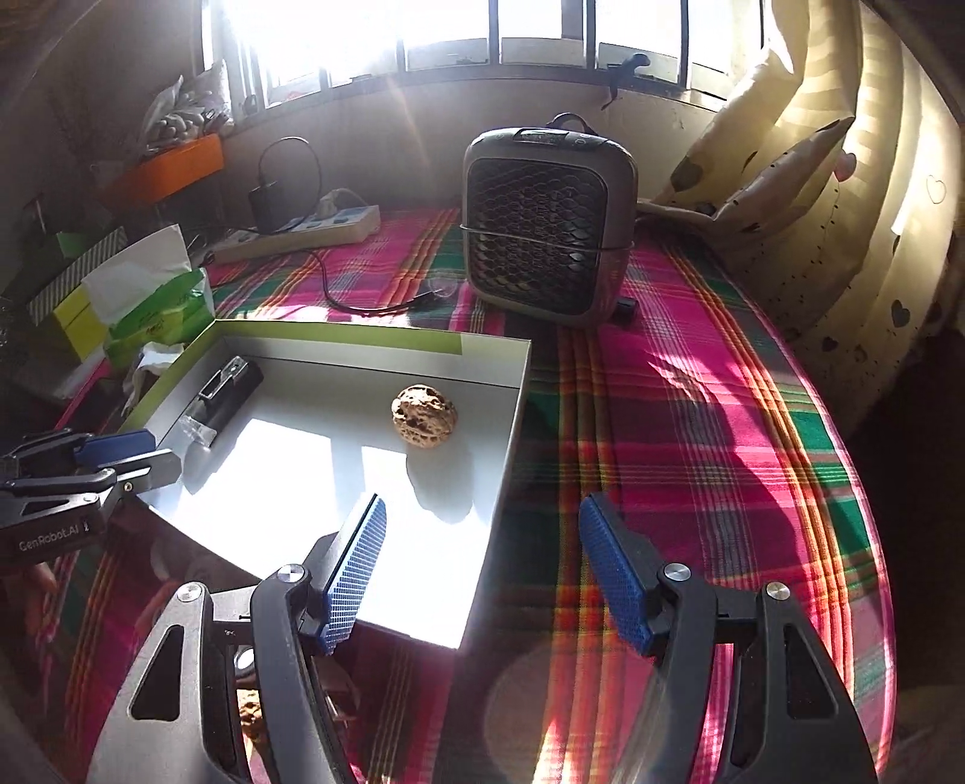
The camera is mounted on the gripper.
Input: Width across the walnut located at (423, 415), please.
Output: 3.2 cm
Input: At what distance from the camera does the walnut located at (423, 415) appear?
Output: 17.1 cm
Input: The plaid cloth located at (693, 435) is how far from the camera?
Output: 18.9 cm
